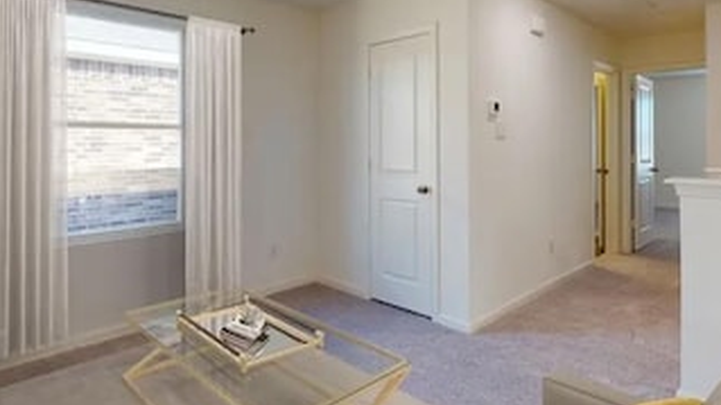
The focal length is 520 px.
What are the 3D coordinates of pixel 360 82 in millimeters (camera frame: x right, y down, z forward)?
(7, -1029, 4309)

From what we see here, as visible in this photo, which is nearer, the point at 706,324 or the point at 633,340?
the point at 706,324

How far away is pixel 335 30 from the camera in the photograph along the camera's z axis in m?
4.48

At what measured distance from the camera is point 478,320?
148 inches

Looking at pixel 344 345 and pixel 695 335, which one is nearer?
pixel 695 335

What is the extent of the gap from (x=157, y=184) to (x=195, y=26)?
1157 millimetres

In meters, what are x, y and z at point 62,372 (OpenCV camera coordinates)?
(-1.63, 0.90, 3.08)

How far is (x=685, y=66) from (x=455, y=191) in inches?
133

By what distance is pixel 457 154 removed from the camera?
3.66m

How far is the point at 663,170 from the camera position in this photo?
866cm

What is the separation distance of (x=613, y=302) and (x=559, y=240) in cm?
73

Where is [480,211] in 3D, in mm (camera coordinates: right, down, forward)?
(858, 39, 3737)

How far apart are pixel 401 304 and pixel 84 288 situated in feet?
7.22

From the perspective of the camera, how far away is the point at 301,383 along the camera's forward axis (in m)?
2.25

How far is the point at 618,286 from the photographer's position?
470 cm

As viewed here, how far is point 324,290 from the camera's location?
15.2 feet

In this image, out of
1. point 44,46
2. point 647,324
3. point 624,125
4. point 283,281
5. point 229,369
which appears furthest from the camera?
point 624,125

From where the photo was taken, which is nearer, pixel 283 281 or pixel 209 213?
pixel 209 213

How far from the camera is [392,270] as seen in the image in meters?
4.24

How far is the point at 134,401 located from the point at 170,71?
2146 millimetres

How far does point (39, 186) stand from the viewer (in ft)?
10.1

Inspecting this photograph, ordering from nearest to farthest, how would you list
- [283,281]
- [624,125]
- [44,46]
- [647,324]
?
[44,46], [647,324], [283,281], [624,125]

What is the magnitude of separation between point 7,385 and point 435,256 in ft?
8.58
